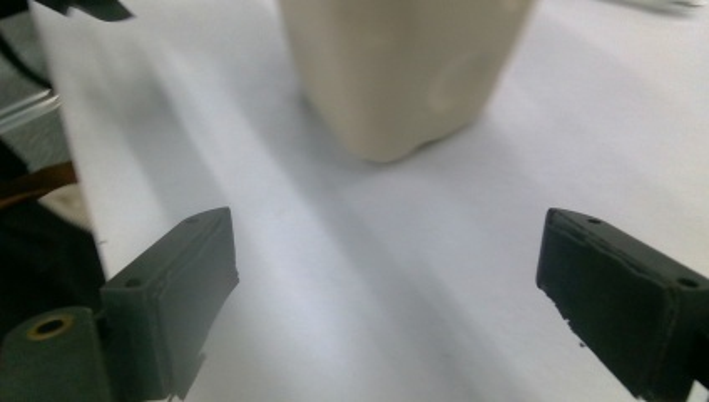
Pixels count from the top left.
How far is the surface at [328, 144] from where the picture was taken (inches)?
7.1 in
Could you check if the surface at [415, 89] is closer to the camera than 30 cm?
Yes
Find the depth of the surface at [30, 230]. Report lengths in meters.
0.263 m
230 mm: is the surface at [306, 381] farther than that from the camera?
No
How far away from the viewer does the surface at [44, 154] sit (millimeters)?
1014 mm
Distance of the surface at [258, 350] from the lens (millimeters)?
139 mm
